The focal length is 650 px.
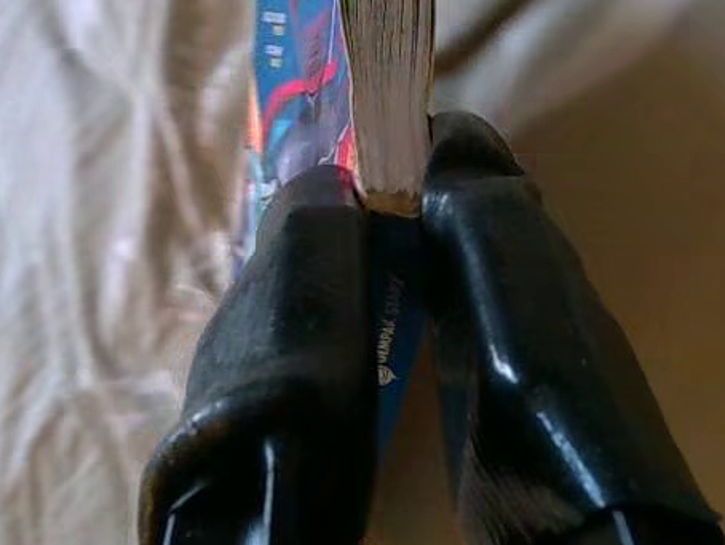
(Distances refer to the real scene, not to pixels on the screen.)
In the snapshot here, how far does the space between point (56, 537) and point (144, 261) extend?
178mm

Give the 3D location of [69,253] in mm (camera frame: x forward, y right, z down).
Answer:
(388, -177, -12)

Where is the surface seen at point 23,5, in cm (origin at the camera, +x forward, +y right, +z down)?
(46.9, -25.6, -20.1)

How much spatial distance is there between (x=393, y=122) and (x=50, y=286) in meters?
0.375

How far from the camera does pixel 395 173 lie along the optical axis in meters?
0.080

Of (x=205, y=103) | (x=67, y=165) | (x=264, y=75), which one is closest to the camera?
(x=264, y=75)

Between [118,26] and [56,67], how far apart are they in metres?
0.078

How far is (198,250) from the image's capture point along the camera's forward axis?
307mm

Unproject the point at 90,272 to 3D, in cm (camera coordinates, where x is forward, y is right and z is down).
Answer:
(37.1, -15.7, 0.0)

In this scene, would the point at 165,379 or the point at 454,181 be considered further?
the point at 165,379

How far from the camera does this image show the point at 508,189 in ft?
0.236

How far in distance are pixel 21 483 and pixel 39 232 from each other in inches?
6.16

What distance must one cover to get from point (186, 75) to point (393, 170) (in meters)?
0.272

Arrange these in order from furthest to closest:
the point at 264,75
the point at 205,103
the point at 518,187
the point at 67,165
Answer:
the point at 67,165 → the point at 205,103 → the point at 264,75 → the point at 518,187

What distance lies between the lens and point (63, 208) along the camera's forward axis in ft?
1.306

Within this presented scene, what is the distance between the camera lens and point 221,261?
29.6 cm

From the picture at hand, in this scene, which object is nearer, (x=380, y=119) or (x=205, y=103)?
(x=380, y=119)

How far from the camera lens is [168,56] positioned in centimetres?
33.3

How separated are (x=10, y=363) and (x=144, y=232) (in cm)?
16.9

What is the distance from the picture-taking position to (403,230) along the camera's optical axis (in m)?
0.080

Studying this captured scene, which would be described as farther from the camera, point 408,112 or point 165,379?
point 165,379

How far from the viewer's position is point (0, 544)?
0.415m

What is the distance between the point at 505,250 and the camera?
0.212 feet
